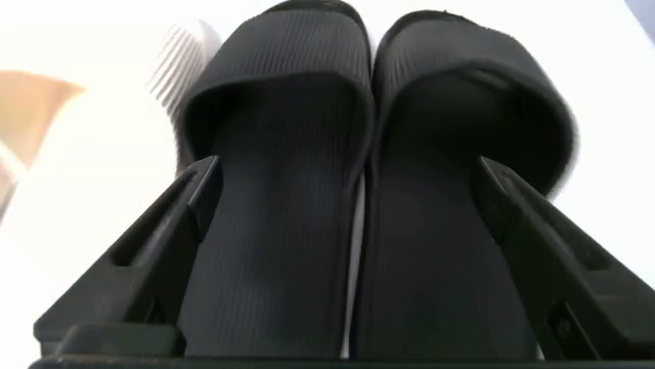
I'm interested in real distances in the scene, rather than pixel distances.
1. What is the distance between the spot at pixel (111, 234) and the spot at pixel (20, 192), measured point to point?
2.9 inches
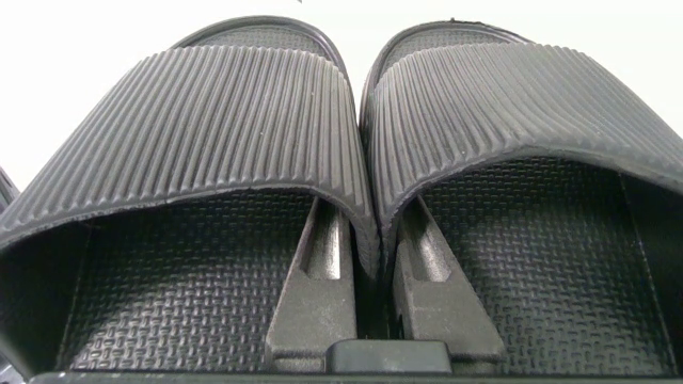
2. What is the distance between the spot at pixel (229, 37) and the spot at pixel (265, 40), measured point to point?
0.6 inches
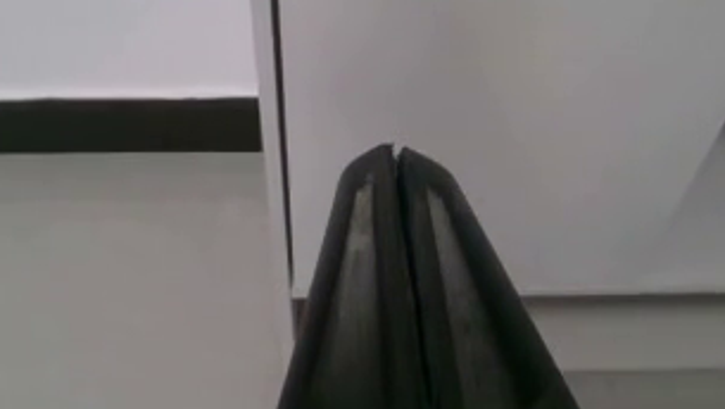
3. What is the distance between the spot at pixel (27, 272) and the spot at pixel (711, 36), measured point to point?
20.1 inches
